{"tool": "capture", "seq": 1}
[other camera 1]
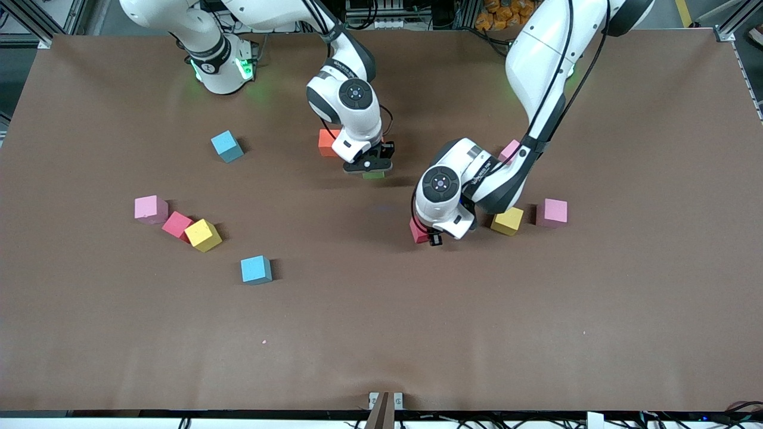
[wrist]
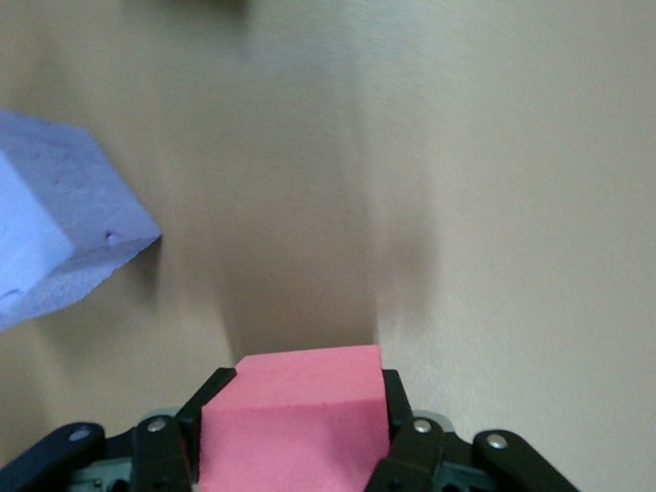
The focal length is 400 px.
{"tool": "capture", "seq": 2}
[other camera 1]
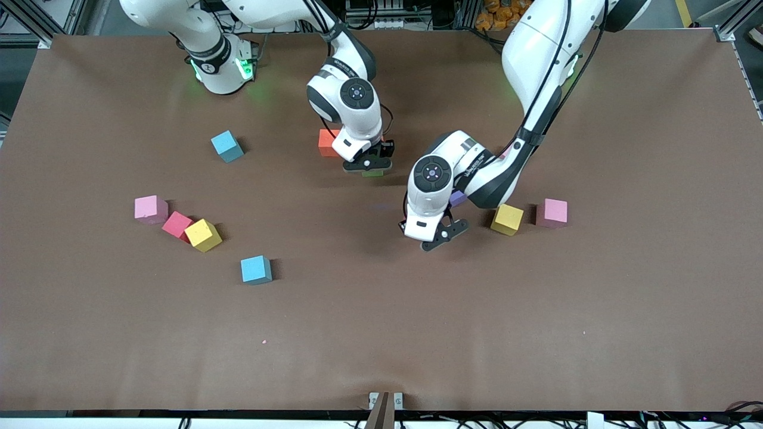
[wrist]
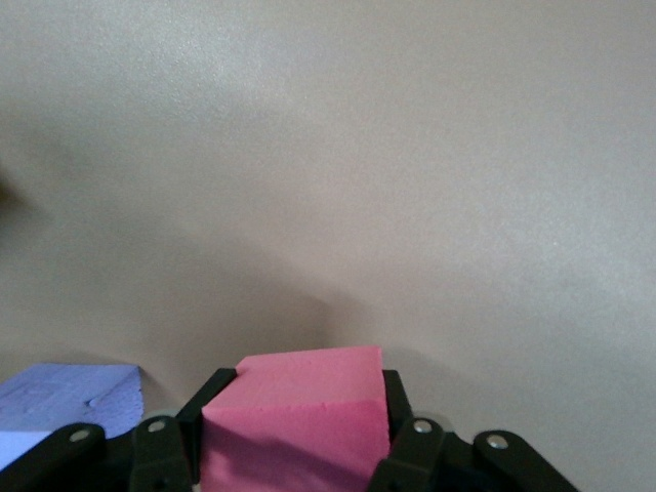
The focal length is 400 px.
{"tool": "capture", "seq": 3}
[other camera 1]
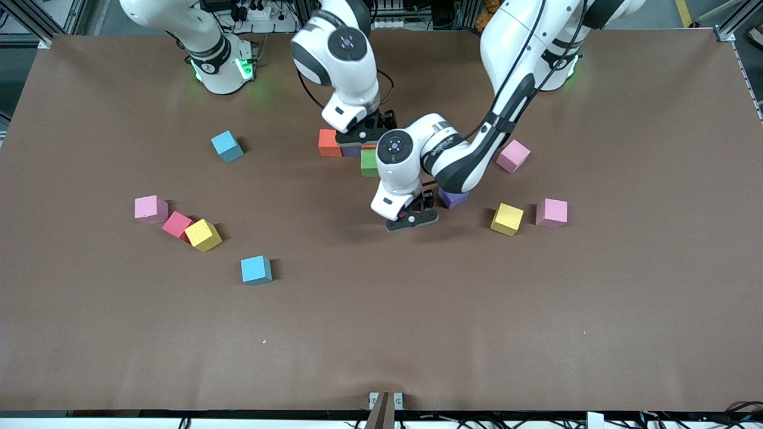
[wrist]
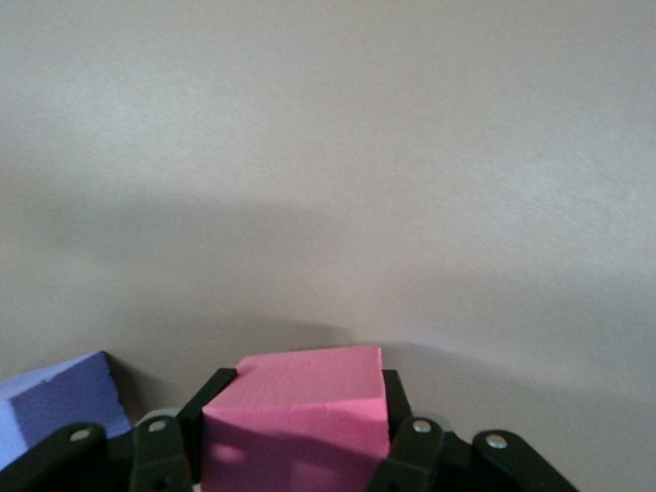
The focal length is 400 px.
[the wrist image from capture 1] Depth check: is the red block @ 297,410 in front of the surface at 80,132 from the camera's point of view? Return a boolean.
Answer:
True
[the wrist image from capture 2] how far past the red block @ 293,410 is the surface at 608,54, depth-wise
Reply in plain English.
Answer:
It's 6.1 centimeters deeper.
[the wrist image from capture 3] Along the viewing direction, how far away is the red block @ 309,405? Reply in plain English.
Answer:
Roughly 11.2 centimeters from the viewpoint.
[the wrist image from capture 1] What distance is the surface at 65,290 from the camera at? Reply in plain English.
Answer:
That's 16.4 centimeters.
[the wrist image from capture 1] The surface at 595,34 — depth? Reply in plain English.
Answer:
Looks like 16.2 centimeters.
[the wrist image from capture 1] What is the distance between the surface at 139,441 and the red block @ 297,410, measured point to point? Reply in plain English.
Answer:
I'd say 4.3 centimeters.
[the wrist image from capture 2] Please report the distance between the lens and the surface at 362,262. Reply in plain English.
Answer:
Estimated at 19.6 centimeters.
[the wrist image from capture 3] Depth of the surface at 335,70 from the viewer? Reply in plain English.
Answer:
19.1 centimeters or so.
